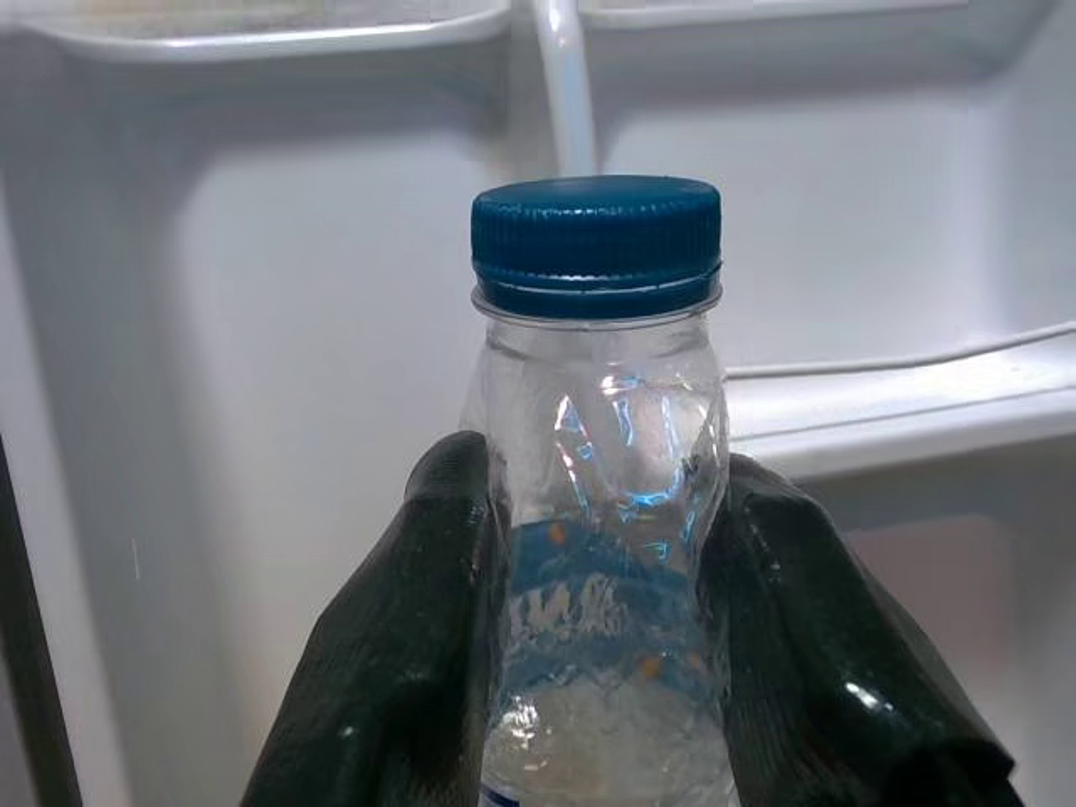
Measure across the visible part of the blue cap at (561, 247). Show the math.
Real size ≈ 2.8 cm
Edges: (471, 247), (720, 247)
Apparent size = 720 - 471 = 249 px
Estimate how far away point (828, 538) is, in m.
0.071
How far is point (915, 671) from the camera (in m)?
0.058
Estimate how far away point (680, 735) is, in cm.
8.7
